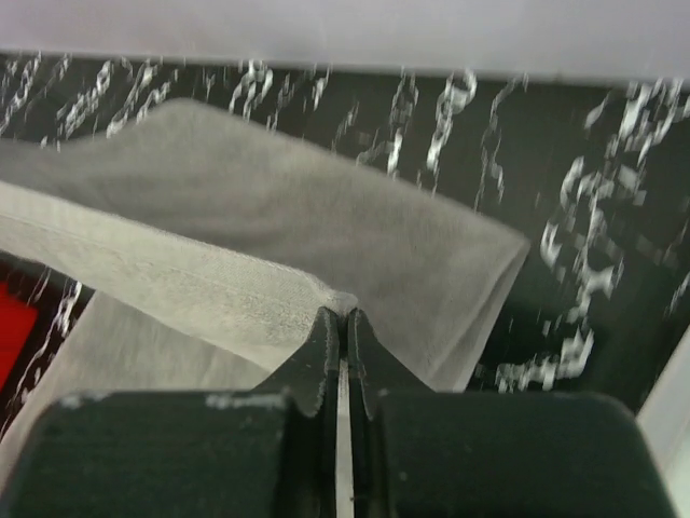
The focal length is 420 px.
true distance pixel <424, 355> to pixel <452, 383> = 2.6 centimetres
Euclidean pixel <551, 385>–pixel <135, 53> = 57.4 centimetres
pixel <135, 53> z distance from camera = 51.6 centimetres
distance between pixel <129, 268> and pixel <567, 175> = 28.7 centimetres
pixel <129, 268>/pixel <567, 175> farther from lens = pixel <567, 175>
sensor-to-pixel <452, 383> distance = 28.5 centimetres
